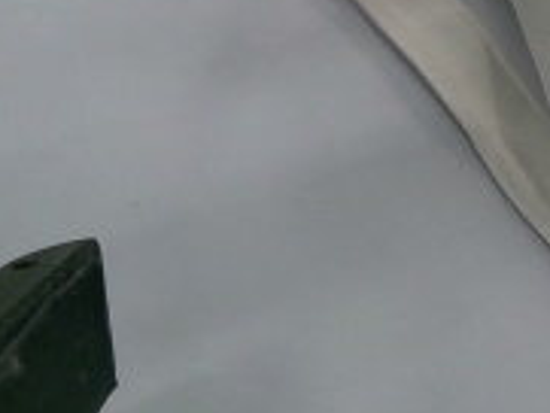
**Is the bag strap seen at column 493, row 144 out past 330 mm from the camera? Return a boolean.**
false

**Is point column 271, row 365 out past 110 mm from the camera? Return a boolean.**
true

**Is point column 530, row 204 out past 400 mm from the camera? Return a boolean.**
false

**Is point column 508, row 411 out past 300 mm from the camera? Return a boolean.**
false

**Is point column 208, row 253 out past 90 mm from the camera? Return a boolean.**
true

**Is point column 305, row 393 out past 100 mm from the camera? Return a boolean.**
true

